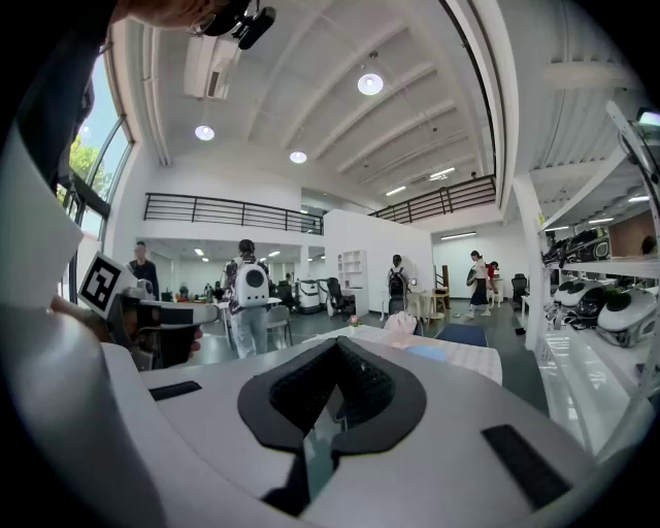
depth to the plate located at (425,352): 0.73 m
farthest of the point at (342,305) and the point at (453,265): the point at (453,265)
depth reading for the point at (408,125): 3.95 m
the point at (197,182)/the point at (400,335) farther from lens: the point at (197,182)
